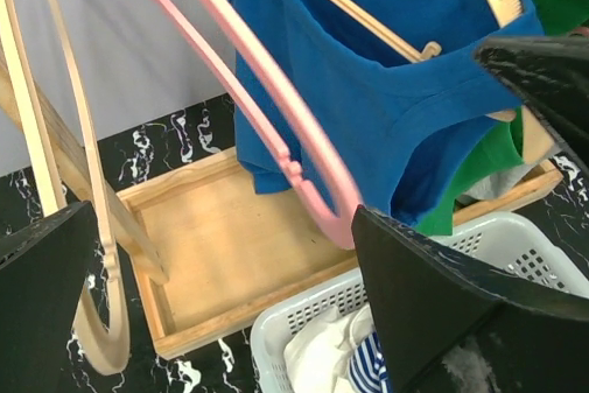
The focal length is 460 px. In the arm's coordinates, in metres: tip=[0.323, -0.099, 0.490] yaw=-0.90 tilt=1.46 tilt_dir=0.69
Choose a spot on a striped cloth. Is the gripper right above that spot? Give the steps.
Striped cloth: pixel (369, 374)
Spot straight below the gripper: (272, 382)
Offset right in the image ≈ 0.097 m
Offset up in the image ≈ 0.007 m
Image right, in the arm's axes = (cos(yaw), sin(yaw)) = (cos(-0.90), sin(-0.90)) = (0.622, -0.783)
Image up, in the arm's axes = (-sin(yaw), cos(yaw)) = (0.783, 0.622)
Move = offset right × image right + offset up × image up = 0.097 × (0.622, -0.783) + 0.007 × (0.783, 0.622) = (0.066, -0.072) m
New position = tip + move = (0.323, -0.099) + (0.066, -0.072) = (0.389, -0.171) m
Length of the move = √(0.066² + (-0.072)²) = 0.098 m
Lined up (within 0.02 m)? 0.098 ≥ 0.02, so no
